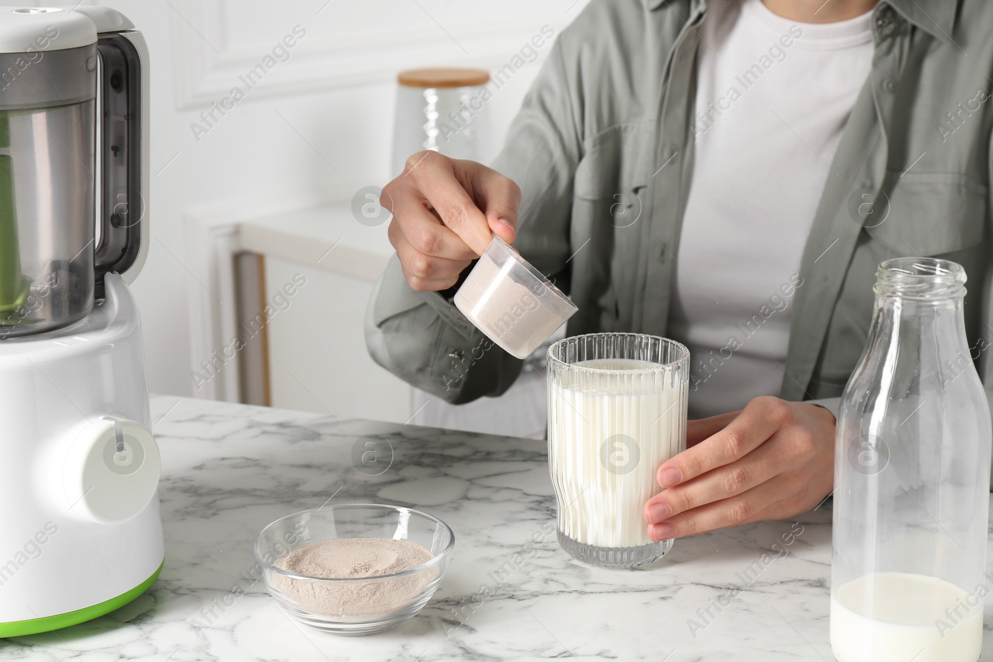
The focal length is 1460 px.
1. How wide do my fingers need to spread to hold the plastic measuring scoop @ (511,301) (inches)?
About 2.3 inches
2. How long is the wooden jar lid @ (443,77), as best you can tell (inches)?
About 4.0 inches
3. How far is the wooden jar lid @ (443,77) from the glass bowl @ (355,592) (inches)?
About 36.6 inches
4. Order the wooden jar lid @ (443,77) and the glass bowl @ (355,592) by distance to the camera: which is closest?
The glass bowl
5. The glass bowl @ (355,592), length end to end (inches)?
About 3.8 inches
